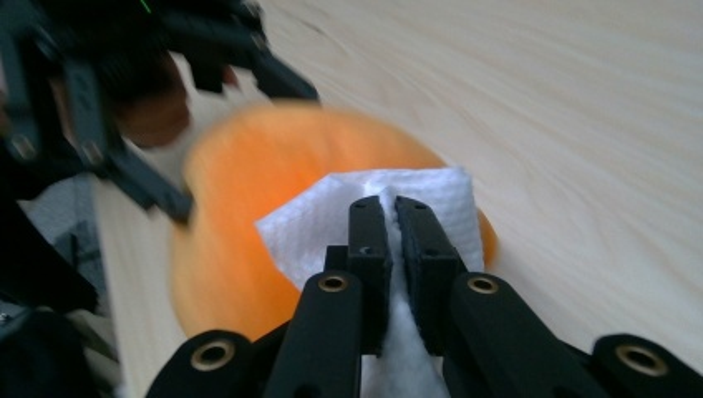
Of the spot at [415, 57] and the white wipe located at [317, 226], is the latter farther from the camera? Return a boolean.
False
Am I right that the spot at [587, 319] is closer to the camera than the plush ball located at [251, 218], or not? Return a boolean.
False
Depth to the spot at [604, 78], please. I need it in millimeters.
~238 mm
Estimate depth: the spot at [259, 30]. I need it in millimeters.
~189 mm
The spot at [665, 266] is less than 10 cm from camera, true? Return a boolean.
False
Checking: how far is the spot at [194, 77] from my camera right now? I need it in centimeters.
~19.6 cm
